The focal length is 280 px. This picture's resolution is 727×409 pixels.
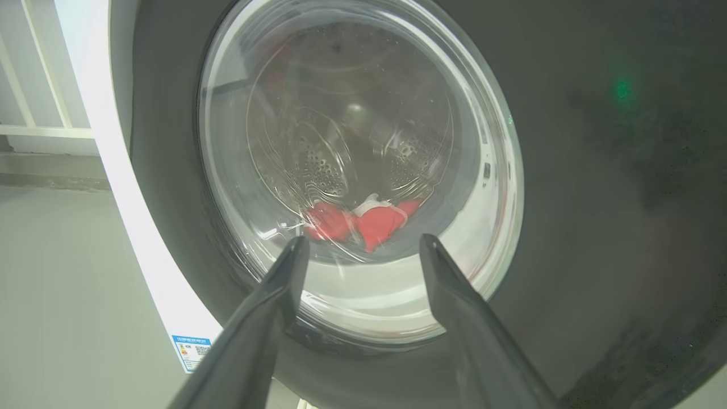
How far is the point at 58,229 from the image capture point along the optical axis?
0.910m

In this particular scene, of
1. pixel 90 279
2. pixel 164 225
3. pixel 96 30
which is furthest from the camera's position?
pixel 90 279

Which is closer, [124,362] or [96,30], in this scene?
[96,30]

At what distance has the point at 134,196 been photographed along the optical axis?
0.348 m

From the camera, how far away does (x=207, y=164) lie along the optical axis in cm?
34.9

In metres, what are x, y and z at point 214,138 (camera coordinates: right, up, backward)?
(-0.183, 0.098, -0.339)

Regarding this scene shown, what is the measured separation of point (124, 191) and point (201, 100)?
16.1cm

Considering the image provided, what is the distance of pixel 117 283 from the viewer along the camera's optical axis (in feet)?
2.457

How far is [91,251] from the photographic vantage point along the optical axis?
0.837 meters

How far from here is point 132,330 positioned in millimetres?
634

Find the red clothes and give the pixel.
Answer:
(366, 224)

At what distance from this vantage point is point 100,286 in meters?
0.734

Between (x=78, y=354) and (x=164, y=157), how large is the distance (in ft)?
1.956

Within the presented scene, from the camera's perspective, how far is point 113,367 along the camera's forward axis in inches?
21.90

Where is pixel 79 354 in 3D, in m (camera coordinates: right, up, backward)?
(-0.623, -0.300, -0.571)

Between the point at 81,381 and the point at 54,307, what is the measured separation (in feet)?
0.910

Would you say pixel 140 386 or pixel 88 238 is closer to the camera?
pixel 140 386

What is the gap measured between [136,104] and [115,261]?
30.42 inches
